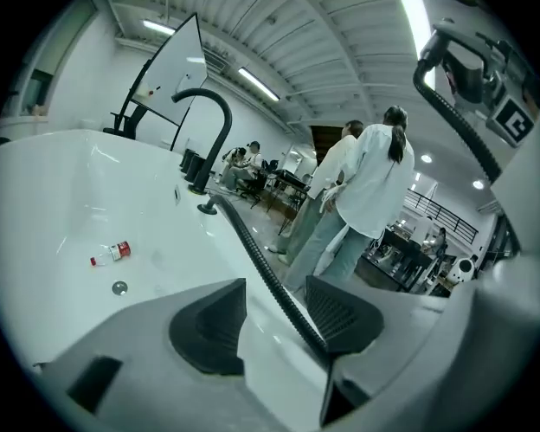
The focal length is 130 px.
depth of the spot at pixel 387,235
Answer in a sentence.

The distance from the camera to the spot at pixel 387,235 comes out to 1.45 m.

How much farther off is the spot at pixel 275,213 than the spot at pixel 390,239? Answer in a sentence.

In this image, the spot at pixel 275,213 is behind the spot at pixel 390,239 by roughly 1.60 m.

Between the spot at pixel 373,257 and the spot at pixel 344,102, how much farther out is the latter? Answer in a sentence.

The spot at pixel 344,102 is farther from the camera than the spot at pixel 373,257 by 0.39 m.

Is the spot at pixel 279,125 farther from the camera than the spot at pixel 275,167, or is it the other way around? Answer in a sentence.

For the spot at pixel 279,125 versus the spot at pixel 275,167, the deeper object is the spot at pixel 279,125.

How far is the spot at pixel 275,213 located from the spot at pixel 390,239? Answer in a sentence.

From the spot at pixel 275,213 to the spot at pixel 390,239 it is 2.25 m.

